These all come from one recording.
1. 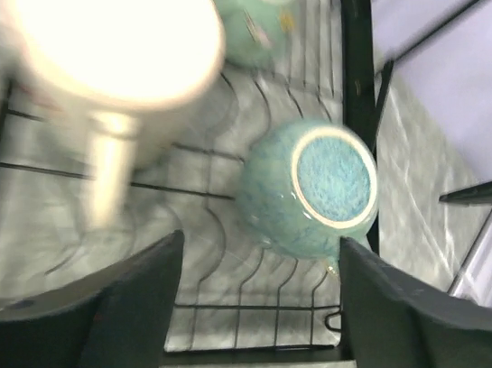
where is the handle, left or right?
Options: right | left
left
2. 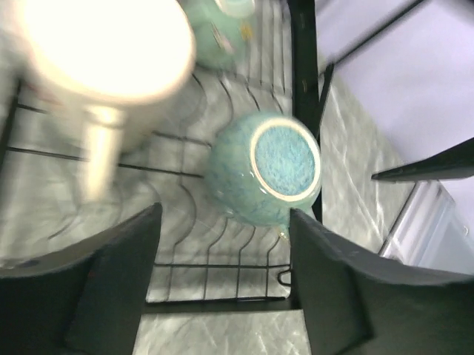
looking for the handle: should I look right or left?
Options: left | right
left
